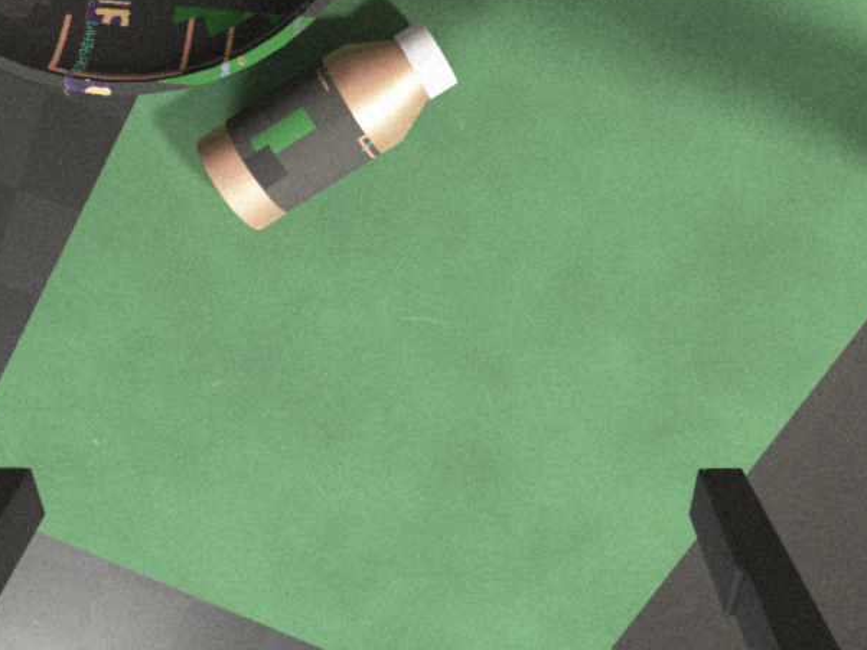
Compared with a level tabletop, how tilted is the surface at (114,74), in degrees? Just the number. 64
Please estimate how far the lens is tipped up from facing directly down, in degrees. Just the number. 21
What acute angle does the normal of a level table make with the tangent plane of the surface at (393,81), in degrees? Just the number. 64
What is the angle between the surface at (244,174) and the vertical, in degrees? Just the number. 84
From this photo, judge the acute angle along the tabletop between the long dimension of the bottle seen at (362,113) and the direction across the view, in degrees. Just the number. 31
